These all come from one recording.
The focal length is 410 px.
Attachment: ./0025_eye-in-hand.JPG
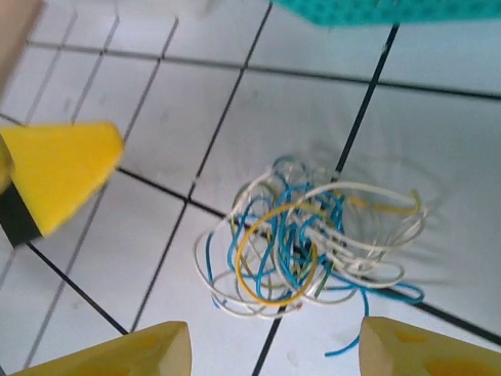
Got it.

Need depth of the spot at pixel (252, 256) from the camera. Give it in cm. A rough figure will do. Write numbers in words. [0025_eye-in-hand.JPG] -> Twenty-three centimetres
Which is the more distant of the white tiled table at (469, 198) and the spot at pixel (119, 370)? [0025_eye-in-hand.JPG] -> The white tiled table at (469, 198)
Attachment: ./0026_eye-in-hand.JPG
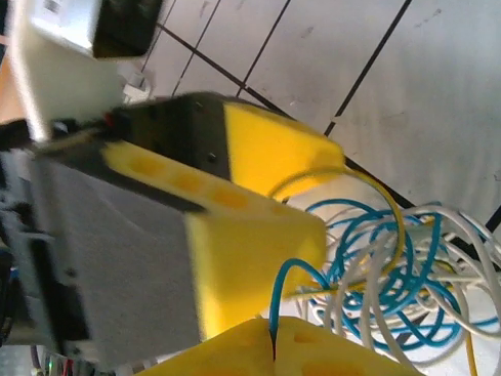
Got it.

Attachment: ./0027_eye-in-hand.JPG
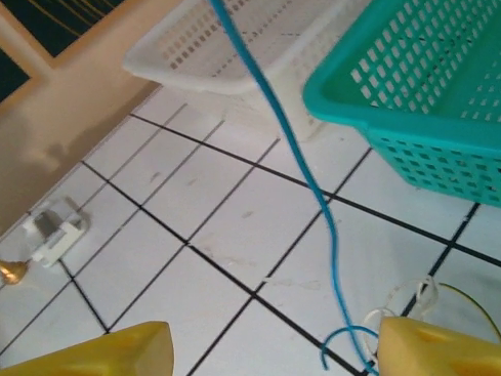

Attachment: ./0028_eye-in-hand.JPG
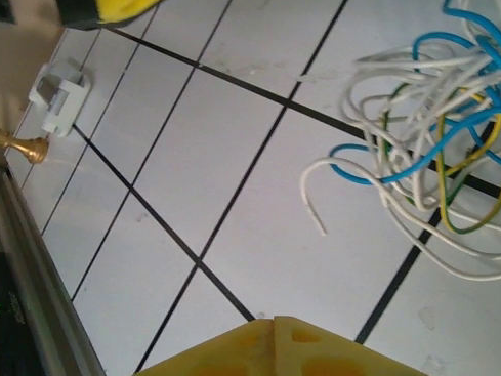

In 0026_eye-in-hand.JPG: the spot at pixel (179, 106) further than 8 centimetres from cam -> Yes
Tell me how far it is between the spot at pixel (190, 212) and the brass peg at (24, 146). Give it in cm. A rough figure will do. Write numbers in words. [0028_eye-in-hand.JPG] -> Twenty-seven centimetres
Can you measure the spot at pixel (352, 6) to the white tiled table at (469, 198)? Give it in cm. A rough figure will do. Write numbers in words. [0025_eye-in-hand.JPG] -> Eleven centimetres
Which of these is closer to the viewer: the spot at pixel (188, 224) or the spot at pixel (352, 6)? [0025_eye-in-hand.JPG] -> The spot at pixel (352, 6)
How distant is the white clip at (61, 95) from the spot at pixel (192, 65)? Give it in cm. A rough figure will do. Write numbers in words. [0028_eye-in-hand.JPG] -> Sixteen centimetres
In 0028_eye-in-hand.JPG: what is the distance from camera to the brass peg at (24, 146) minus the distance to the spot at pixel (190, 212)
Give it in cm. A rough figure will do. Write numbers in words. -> Seventeen centimetres
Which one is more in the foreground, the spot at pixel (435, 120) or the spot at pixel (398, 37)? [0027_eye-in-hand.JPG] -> The spot at pixel (435, 120)
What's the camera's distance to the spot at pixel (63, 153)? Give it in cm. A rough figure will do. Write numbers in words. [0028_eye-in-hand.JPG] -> Forty centimetres
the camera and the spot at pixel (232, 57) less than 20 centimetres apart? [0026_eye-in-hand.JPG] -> No
